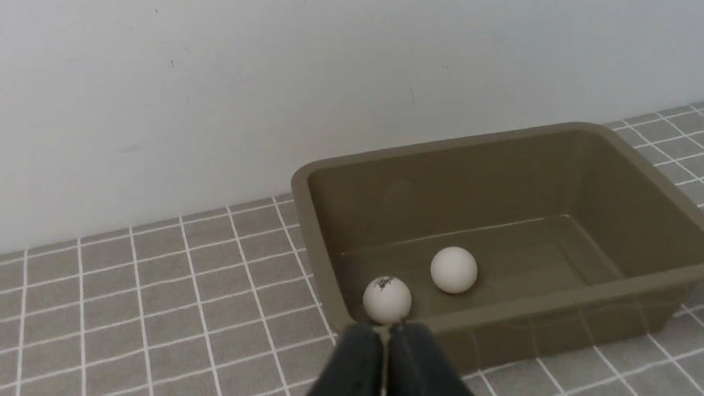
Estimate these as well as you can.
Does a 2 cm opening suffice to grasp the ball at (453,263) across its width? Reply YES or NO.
NO

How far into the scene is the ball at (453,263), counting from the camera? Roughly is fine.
From the lens, the ball at (453,263) is about 60 cm away.

